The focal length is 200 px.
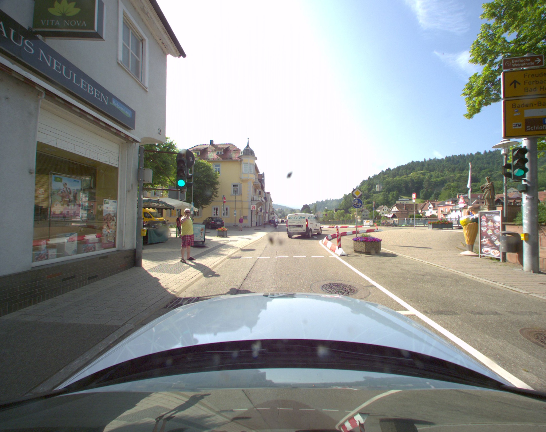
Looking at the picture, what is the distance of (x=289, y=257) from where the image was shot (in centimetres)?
776

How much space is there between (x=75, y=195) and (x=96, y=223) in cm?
102

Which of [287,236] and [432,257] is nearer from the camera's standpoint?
[432,257]

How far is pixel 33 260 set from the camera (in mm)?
3448

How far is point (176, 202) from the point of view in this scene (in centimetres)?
1296

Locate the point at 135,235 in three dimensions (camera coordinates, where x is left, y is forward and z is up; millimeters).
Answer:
(4090, 5898, -581)

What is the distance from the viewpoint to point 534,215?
5693 mm

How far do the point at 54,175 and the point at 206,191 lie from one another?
895 inches

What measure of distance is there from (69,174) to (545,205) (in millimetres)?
13052

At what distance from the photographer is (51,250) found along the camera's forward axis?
394 cm

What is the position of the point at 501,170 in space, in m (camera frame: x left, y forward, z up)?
(-7.71, 7.02, 1.50)

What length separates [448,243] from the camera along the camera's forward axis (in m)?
10.4

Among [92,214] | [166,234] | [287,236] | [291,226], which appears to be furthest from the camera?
[287,236]

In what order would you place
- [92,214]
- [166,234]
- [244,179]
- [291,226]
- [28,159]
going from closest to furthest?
1. [28,159]
2. [92,214]
3. [166,234]
4. [291,226]
5. [244,179]

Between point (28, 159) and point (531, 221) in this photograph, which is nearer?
point (28, 159)

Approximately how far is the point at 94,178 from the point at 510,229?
43.5ft

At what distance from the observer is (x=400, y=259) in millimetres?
7410

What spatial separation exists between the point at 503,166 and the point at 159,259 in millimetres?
11289

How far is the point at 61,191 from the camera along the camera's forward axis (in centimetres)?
437

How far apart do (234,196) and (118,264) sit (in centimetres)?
2710

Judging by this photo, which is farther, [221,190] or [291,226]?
[221,190]

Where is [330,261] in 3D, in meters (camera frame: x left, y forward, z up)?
(-2.31, 8.77, -1.95)

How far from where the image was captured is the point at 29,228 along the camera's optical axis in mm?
3372
